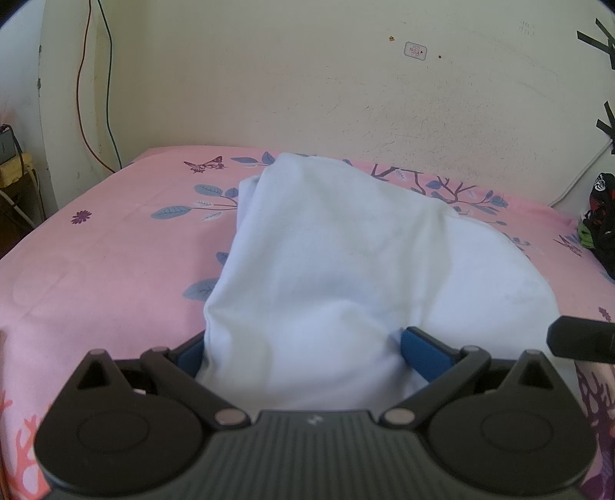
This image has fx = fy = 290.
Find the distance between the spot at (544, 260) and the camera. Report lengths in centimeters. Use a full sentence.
From the viewpoint of this photo, the spot at (544, 260) is 27.9cm away.
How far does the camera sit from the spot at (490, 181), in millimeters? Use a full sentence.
The depth of the spot at (490, 181) is 423mm.
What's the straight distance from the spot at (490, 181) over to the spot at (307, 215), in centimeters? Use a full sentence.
From the spot at (490, 181) to the spot at (307, 215) it is 45.3cm.
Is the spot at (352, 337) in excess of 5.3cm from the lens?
yes
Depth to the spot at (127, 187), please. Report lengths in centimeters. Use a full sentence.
Looking through the camera, the spot at (127, 187) is about 29.0cm away.
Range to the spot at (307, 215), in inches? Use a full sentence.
In this image, the depth of the spot at (307, 215) is roughly 4.9in.
